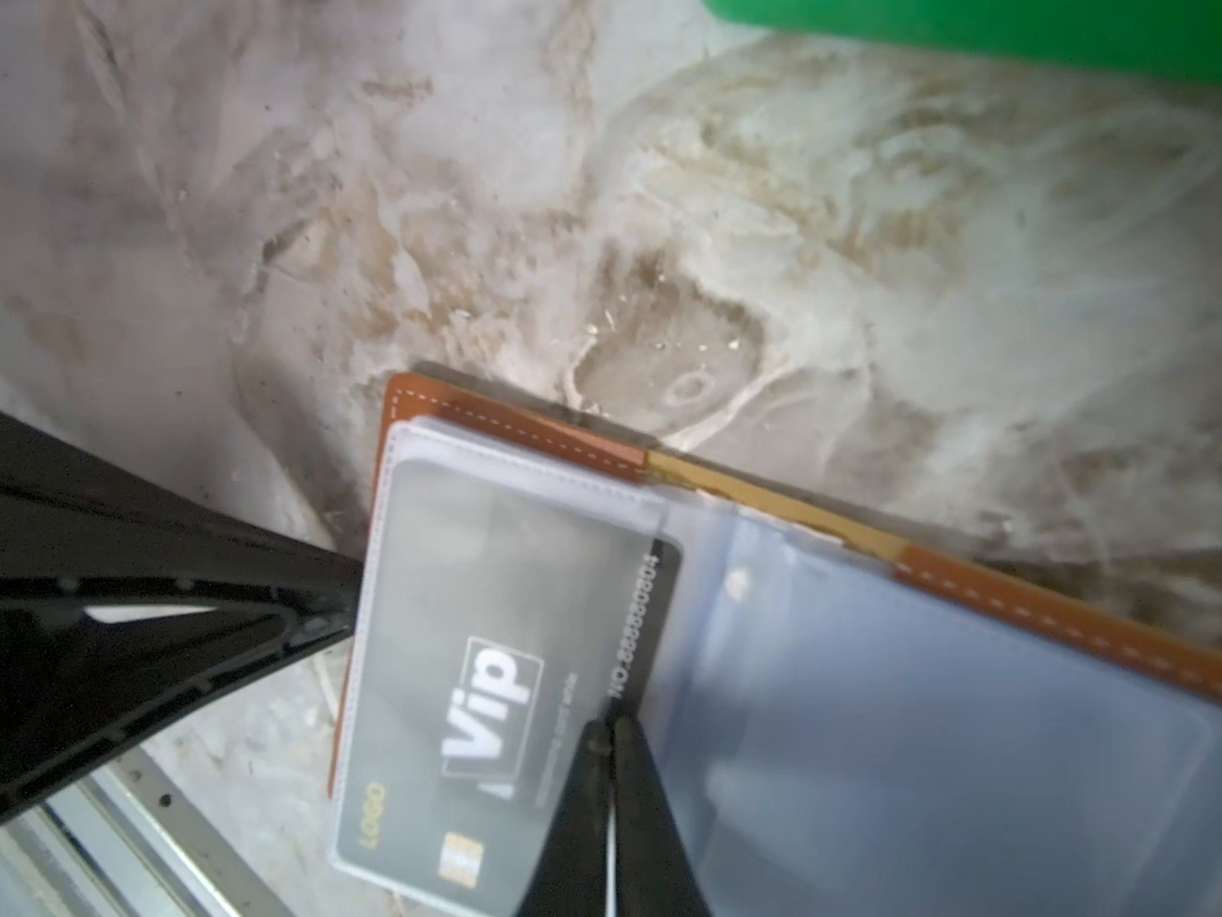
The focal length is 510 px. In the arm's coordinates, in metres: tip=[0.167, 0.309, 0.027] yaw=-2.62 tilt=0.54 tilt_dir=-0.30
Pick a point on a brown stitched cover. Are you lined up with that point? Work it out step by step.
Brown stitched cover: at (1081, 628)
Where the gripper would land: (626, 714)
Error right in the image ≈ 0.071 m
Error up in the image ≈ 0.029 m
Image right, in the arm's axes = (cos(yaw), sin(yaw)) = (cos(-2.62), sin(-2.62)) = (-0.867, -0.498)
Image up, in the arm's axes = (-sin(yaw), cos(yaw)) = (0.498, -0.867)
Move = error right × image right + error up × image up = 0.071 × (-0.867, -0.498) + 0.029 × (0.498, -0.867) = (-0.047, -0.061) m
New position = tip + move = (0.167, 0.309) + (-0.047, -0.061) = (0.120, 0.248) m
Distance to move = √((-0.047)² + (-0.061)²) = 0.077 m
Lined up (within 0.02 m)? 0.077 ≥ 0.02, so no
